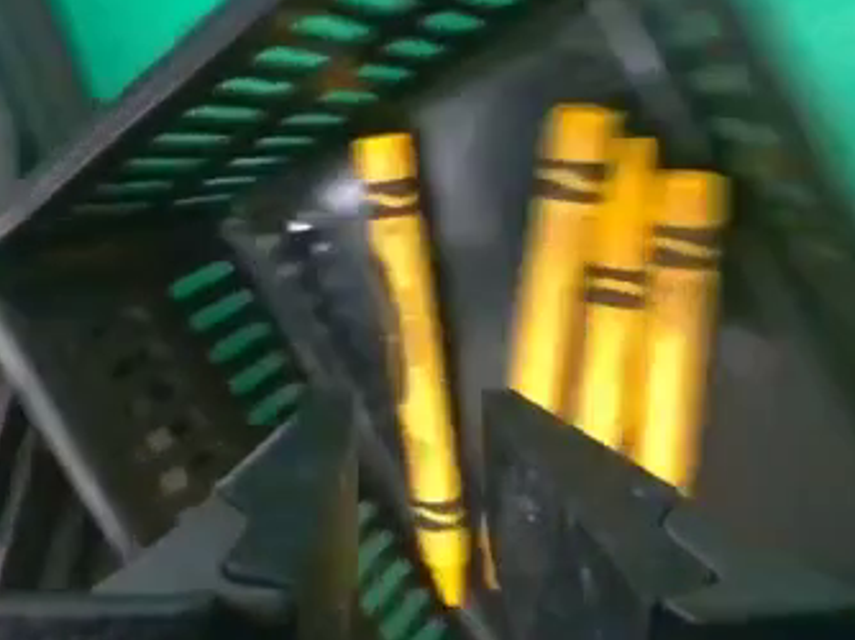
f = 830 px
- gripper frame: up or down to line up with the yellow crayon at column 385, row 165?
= up
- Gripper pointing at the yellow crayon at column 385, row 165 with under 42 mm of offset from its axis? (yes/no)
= Yes
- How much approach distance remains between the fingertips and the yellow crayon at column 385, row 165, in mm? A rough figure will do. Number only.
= 46
